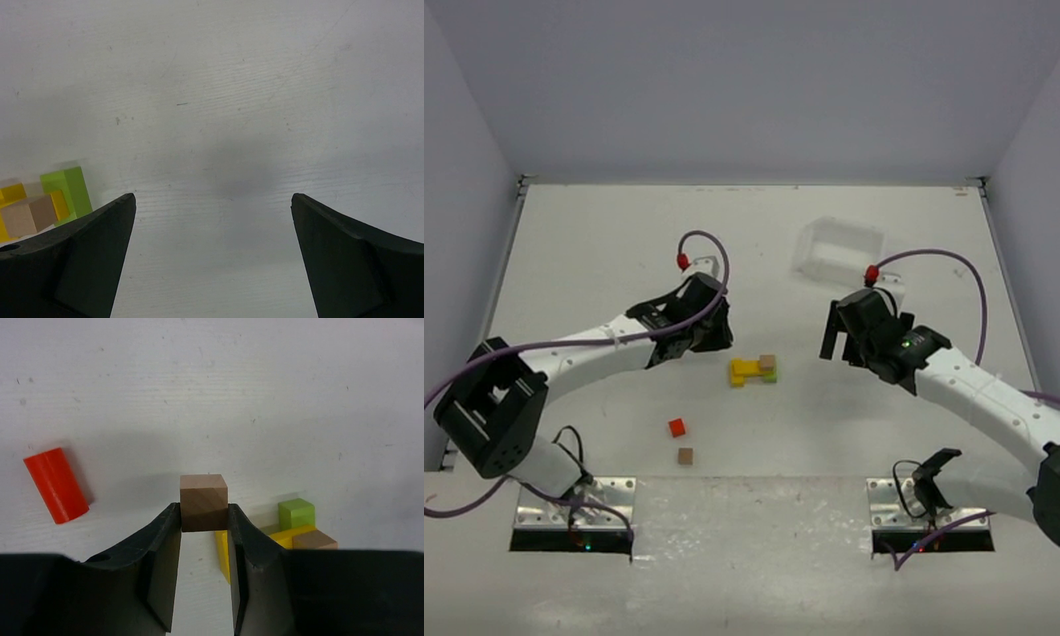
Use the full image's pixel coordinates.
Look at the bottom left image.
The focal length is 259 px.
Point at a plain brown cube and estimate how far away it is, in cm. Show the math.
Location: (204, 502)
Edges: (180, 503), (227, 503)
Size in pixels = 227 - 180 = 47 px
Actual size: about 2.5 cm
Distance = focal length * actual size / size in pixels = 259 * 2.5 / 47 = 13.8 cm
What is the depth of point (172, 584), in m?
0.107
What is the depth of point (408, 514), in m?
0.308
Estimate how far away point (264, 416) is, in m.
0.228
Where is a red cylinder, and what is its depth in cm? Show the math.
Location: (56, 485)
Edges: (41, 452), (74, 518)
Size in pixels = sqrt((74 - 41)^2 + (518 - 452)^2) = 74 px
Actual size: about 4.9 cm
Distance = focal length * actual size / size in pixels = 259 * 4.9 / 74 = 17.2 cm
